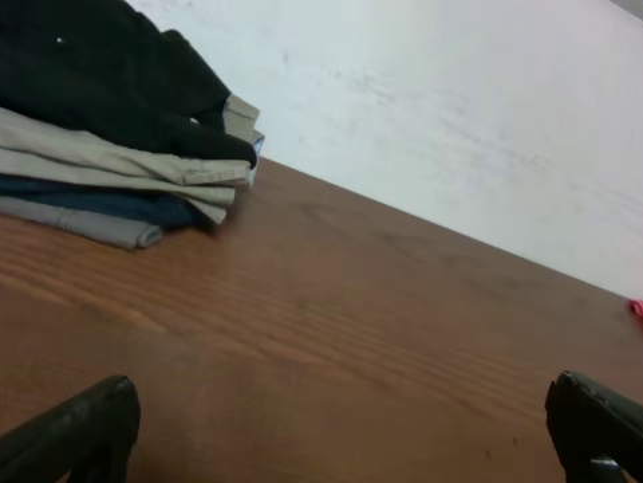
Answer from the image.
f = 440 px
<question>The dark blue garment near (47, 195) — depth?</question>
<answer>331 mm.</answer>
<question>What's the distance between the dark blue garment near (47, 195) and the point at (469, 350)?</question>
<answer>390 mm.</answer>
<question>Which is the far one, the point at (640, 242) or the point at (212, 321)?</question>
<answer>The point at (640, 242).</answer>
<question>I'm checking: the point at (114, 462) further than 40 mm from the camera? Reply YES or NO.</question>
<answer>YES.</answer>
